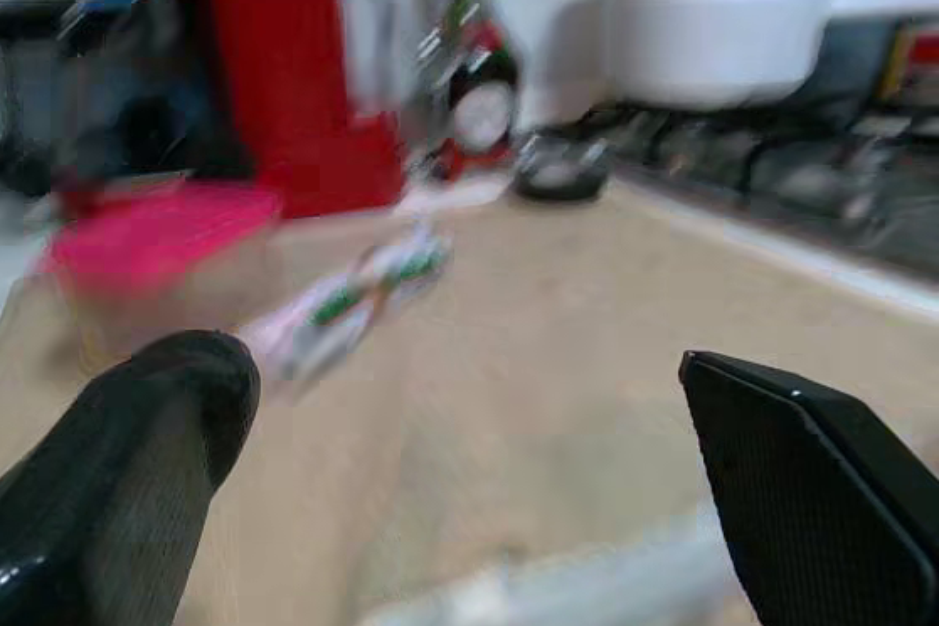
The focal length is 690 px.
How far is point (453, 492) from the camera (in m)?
0.236
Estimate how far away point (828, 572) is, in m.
0.069
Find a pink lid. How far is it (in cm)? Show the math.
Location: (137, 256)
Edges: (62, 275), (276, 198)
Span in the image = sqrt((276 - 62)^2 + (275 - 198)^2) = 227 px
Actual span ≈ 10.0 cm
Depth = focal length * actual span / span in the image = 690 * 10.0 / 227 = 30.4 cm
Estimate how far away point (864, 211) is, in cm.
43.3
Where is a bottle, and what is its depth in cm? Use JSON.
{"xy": [485, 71], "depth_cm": 63.1}
